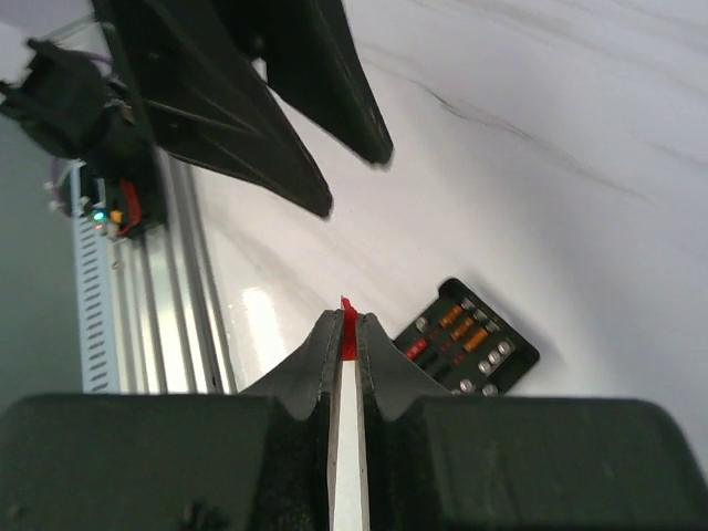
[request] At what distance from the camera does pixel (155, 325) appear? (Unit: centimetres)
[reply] Approximately 42.8 centimetres.
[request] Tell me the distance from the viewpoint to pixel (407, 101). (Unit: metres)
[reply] The camera is 0.443 metres from pixel (407, 101).
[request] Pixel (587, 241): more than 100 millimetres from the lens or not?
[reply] yes
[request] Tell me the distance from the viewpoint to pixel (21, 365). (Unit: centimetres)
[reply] The camera is 45.9 centimetres from pixel (21, 365).
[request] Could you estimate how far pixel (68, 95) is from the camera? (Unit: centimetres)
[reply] Approximately 39.4 centimetres.
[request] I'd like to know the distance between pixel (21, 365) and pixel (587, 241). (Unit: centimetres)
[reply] They're about 56.9 centimetres apart.
